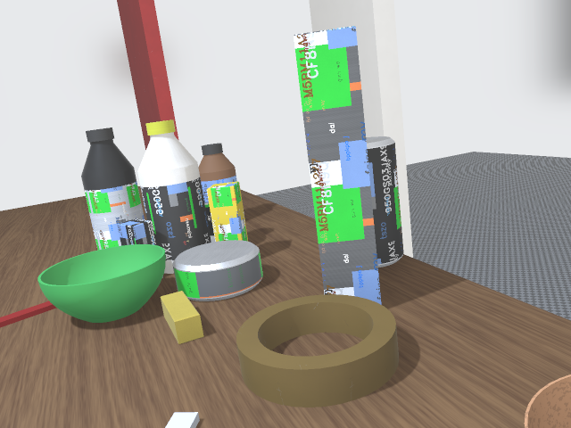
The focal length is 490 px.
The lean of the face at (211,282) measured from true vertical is 0°.
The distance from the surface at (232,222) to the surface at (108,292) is 16.4cm.
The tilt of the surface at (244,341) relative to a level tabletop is 0°.
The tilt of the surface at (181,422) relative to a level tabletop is 0°.
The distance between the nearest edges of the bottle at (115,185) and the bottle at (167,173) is 2.4cm.
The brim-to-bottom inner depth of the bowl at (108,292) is 4.4cm.
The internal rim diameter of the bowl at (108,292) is 10.6cm.
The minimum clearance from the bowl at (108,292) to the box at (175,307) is 1.5cm.
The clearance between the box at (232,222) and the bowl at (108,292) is 6.9cm.
